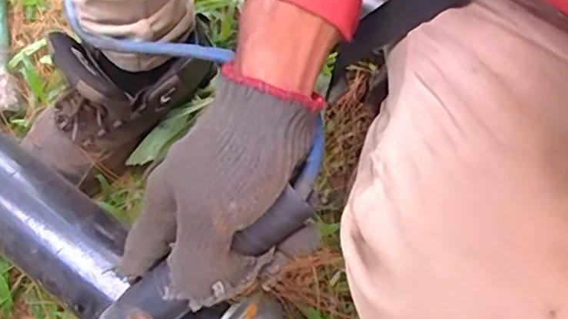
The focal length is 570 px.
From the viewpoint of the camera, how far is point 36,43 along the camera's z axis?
69.3 centimetres

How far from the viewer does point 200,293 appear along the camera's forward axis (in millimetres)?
318

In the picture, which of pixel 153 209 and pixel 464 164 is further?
pixel 153 209

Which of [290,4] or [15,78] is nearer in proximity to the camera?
[290,4]

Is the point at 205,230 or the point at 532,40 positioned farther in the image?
the point at 532,40

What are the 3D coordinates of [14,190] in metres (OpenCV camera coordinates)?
(-0.235, 0.027, 0.473)

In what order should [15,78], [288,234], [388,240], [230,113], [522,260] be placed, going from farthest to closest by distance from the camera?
1. [15,78]
2. [288,234]
3. [230,113]
4. [388,240]
5. [522,260]

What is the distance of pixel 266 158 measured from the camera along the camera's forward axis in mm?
301

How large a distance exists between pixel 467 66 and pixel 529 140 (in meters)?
0.066

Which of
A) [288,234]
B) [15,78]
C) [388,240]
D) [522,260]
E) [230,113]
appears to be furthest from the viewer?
[15,78]

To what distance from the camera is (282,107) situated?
30.6 cm

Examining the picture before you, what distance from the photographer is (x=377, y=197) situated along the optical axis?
30.1 cm

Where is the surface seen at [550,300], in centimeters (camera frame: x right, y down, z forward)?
(9.9, 5.3, 23.1)

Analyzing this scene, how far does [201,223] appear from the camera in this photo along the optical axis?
0.295 metres

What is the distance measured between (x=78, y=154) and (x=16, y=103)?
0.129 meters

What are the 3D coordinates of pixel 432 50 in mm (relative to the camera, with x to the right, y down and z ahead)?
(87, -65, 357)

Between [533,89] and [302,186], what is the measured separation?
130 millimetres

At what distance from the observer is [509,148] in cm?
27.9

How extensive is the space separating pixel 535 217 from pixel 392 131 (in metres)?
0.093

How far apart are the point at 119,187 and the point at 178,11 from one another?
23.1 cm

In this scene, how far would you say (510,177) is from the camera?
267 mm

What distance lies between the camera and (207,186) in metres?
0.296

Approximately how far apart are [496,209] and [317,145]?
4.67 inches
